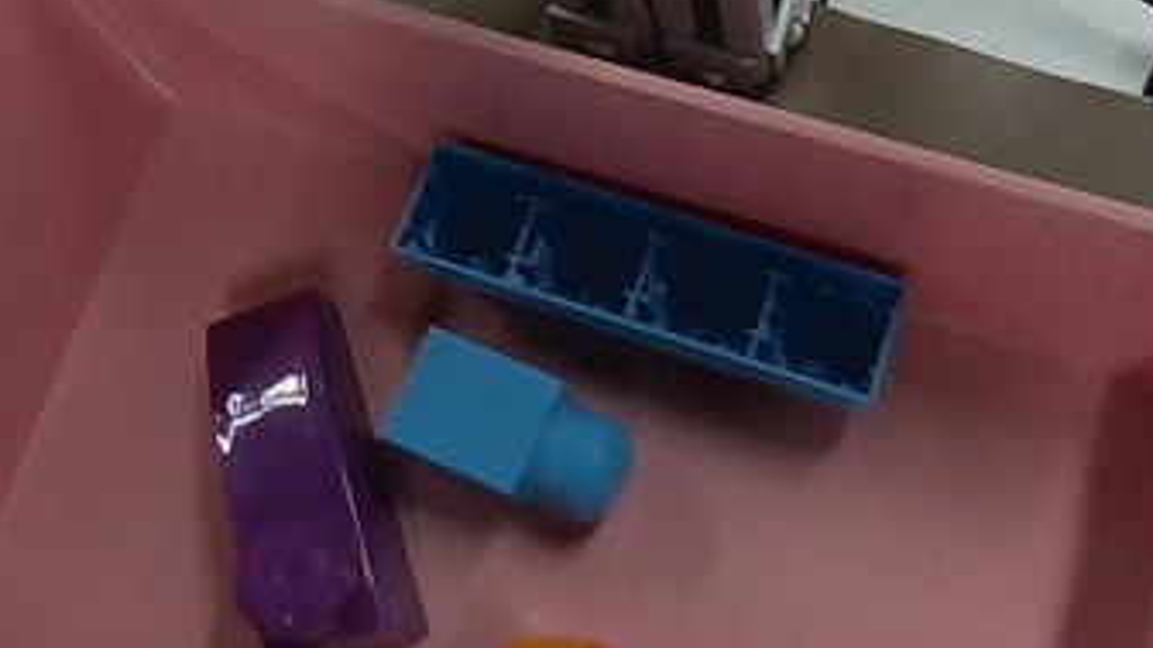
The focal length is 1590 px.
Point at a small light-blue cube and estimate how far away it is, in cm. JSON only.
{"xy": [478, 413], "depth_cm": 39.5}
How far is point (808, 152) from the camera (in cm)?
34.4
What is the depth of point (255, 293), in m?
0.444
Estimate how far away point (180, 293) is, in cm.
44.5
